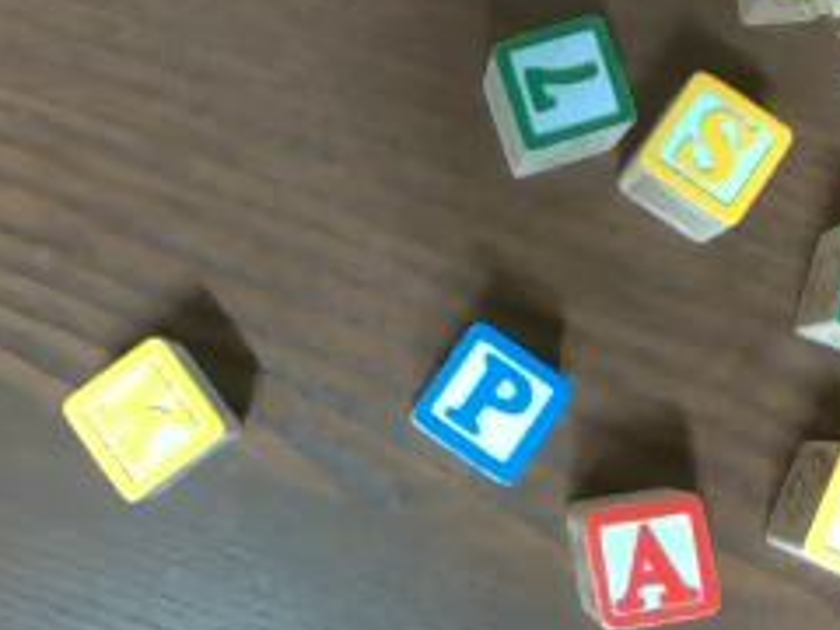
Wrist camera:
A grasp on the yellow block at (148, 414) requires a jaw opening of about 0.032 meters.
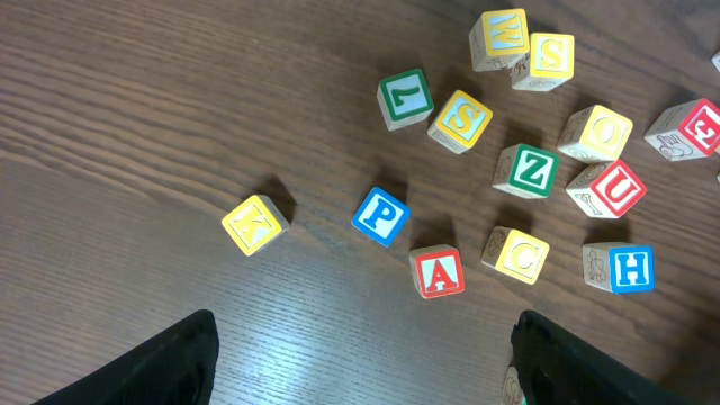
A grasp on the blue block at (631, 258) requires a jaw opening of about 0.031 meters.
